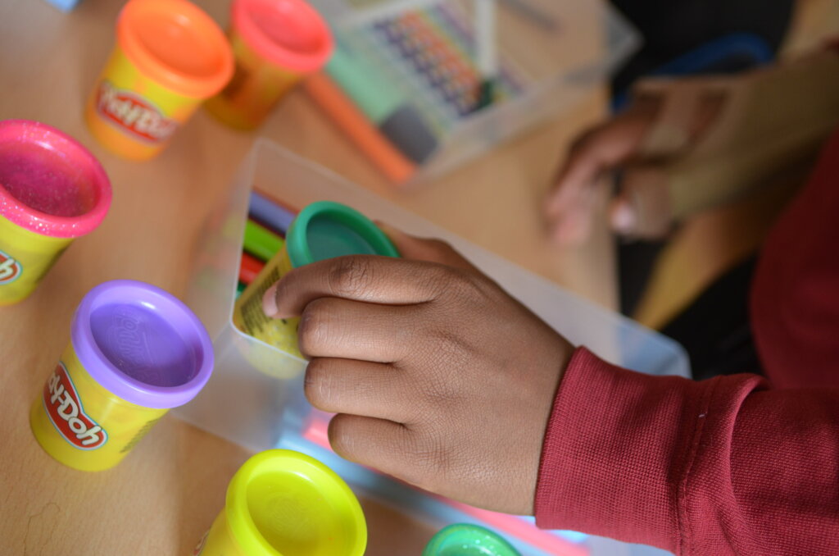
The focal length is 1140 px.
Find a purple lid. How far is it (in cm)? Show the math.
Pixel: (142, 344)
Edge pixels: (81, 303), (204, 384)
Apparent size = √((204 - 81)² + (384 - 303)²) = 147 px
Actual size ≈ 5.6 cm
Distance from the camera = focal length · actual size / apparent size = 1140 · 5.6 / 147 = 43.4 cm
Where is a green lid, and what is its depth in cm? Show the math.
Pixel: (334, 234)
Edge pixels: (286, 234), (387, 236)
Apparent size = √((387 - 286)² + (236 - 234)²) = 101 px
Actual size ≈ 4.4 cm
Distance from the camera = focal length · actual size / apparent size = 1140 · 4.4 / 101 = 49.7 cm
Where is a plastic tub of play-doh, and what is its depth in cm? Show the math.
Pixel: (120, 374)
Edge pixels: (55, 458), (177, 300)
Apparent size = √((177 - 55)² + (458 - 300)²) = 200 px
Actual size ≈ 7.6 cm
Distance from the camera = focal length · actual size / apparent size = 1140 · 7.6 / 200 = 43.3 cm
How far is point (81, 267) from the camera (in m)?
0.509
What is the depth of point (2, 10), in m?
0.557
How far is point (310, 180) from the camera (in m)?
0.566
